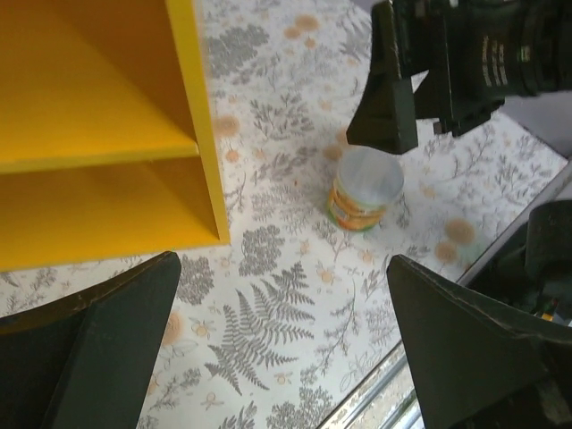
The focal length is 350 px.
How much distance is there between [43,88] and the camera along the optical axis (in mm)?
267

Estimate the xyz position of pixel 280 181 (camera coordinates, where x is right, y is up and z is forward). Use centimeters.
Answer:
(-1.1, 5.1, 47.2)

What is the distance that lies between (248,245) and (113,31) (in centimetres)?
25.6

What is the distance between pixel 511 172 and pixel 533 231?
0.21 meters

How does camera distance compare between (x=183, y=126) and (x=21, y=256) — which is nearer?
(x=183, y=126)

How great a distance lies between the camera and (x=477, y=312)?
0.282ft

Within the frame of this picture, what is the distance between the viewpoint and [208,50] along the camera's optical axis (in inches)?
22.61

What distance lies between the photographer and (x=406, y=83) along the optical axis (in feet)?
0.77

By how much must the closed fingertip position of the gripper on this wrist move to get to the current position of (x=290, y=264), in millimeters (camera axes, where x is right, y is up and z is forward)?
(6, -36, 272)

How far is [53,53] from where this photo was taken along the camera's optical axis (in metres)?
0.28

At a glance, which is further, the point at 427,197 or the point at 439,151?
the point at 439,151

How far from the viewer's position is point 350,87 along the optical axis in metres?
0.56

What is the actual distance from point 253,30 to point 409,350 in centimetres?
62.1

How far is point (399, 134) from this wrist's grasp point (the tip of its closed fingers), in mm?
148

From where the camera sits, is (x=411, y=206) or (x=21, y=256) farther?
(x=411, y=206)

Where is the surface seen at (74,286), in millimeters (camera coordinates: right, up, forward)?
(-241, -76, 389)

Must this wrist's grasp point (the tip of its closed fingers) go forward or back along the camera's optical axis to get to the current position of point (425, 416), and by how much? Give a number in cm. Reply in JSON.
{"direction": "back", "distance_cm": 3.9}

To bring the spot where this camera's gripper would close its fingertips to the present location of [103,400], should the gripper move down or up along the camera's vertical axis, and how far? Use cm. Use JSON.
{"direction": "down", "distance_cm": 3.0}

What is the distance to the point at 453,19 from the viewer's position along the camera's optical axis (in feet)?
0.71

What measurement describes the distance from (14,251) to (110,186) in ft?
0.41

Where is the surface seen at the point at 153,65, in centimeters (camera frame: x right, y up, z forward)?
(-11.2, 12.8, 28.6)

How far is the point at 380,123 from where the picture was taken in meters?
0.27

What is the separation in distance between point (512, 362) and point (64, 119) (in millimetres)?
298

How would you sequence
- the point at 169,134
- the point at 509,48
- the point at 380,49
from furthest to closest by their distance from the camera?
the point at 169,134
the point at 380,49
the point at 509,48

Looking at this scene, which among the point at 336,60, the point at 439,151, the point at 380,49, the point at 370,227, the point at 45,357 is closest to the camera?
the point at 45,357

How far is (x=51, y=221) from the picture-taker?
40.9 cm

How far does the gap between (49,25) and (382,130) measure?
0.30m
